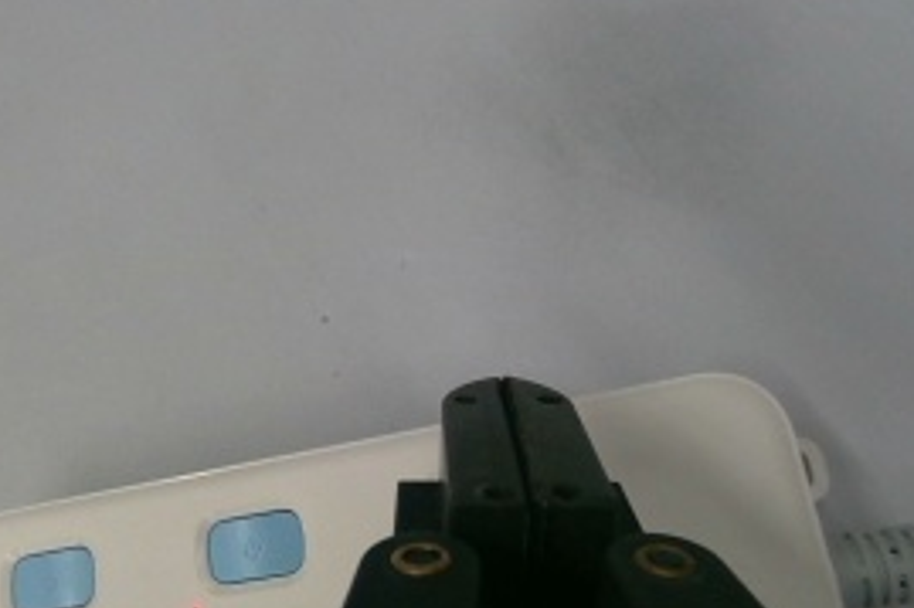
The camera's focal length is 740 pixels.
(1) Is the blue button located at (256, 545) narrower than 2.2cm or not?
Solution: yes
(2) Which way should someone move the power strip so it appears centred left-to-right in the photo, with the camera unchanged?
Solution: right
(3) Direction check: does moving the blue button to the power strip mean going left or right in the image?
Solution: left
